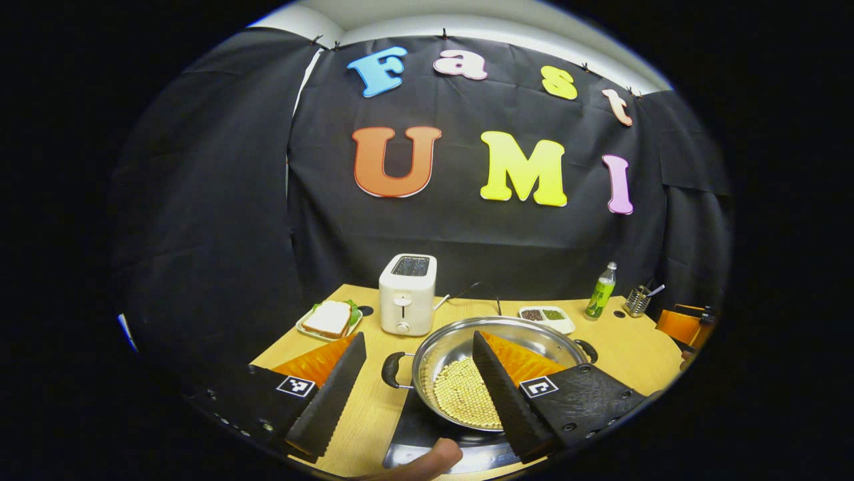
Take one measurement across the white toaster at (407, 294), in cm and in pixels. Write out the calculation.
Actual size ≈ 10.7 cm
Edges: (379, 292), (433, 296)
Size in the image = √((433 − 379)² + (296 − 292)²) = 54 px
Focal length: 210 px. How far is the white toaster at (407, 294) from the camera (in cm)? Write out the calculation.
Depth = focal length × actual size ÷ size in the image = 210 × 10.7 ÷ 54 = 41.6 cm
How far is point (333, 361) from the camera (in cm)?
9.3
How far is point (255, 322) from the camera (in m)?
0.49
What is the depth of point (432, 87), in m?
0.60
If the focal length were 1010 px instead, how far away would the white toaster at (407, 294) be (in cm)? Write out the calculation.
Depth = focal length × actual size ÷ size in the image = 1010 × 10.7 ÷ 54 = 200.1 cm
